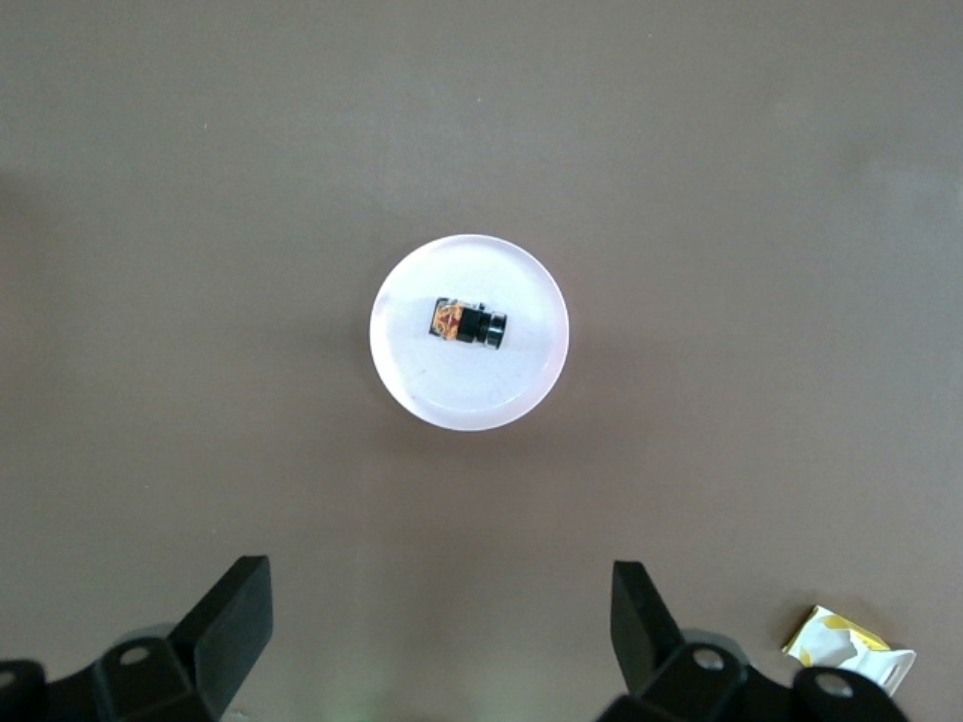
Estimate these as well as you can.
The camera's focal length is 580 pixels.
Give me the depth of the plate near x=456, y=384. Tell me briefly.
From the lens, the plate is about 563 millimetres away.
